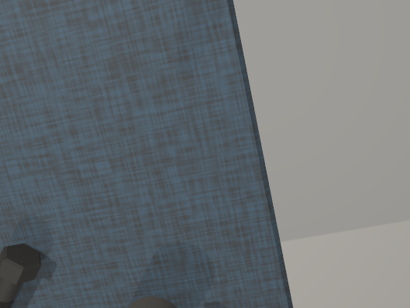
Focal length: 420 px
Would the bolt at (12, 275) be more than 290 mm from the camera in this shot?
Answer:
no
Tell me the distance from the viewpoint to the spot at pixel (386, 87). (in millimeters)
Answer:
The depth is 743 mm.
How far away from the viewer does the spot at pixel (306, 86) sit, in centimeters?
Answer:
The camera is 75.6 cm from the spot at pixel (306, 86).
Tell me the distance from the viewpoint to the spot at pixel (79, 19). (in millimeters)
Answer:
I'd estimate 165 mm.
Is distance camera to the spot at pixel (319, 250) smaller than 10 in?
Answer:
no
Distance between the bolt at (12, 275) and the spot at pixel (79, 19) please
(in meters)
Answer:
I get 0.109 m.
